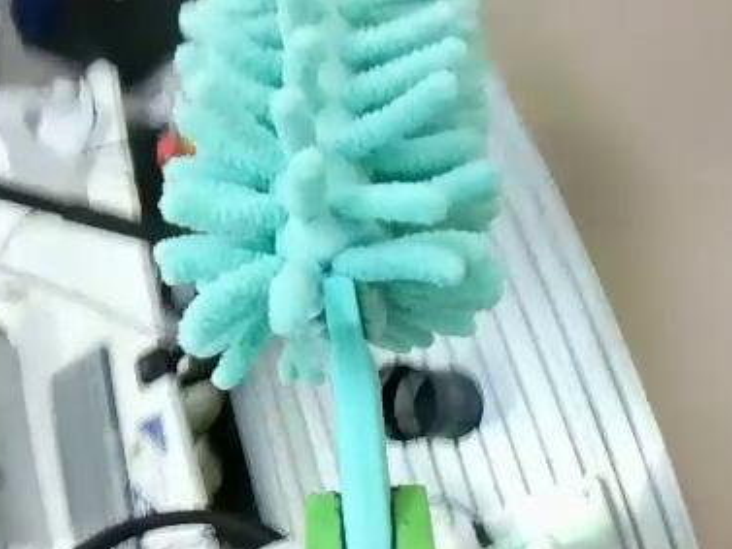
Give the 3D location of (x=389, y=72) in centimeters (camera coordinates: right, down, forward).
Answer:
(0.5, -4.3, 14.6)

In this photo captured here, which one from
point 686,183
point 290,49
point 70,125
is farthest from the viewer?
point 70,125

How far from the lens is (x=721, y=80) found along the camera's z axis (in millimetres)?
482

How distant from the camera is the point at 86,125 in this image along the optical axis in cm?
96.4

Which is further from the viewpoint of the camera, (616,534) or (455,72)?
(616,534)

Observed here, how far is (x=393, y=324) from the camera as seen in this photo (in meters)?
0.155

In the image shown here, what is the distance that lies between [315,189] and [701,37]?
0.486m

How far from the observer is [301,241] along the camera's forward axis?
14.0cm

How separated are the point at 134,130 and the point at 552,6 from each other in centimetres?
61.3

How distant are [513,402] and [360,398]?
470mm

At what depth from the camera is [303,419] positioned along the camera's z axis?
2.488 ft

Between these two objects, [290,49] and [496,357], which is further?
[496,357]

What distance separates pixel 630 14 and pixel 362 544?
555 millimetres

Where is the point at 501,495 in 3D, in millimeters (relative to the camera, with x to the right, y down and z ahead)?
(114, 182, 561)

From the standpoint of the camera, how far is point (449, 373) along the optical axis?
23.72 inches

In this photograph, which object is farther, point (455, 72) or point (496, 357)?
point (496, 357)

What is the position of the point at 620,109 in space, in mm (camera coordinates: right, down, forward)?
(205, -135, 539)

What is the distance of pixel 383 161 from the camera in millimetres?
148

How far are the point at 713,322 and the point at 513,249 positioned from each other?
0.655ft

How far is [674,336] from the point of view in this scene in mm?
479

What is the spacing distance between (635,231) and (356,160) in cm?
42.3

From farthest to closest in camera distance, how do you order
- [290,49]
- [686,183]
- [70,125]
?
1. [70,125]
2. [686,183]
3. [290,49]

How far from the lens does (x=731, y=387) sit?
1.449ft
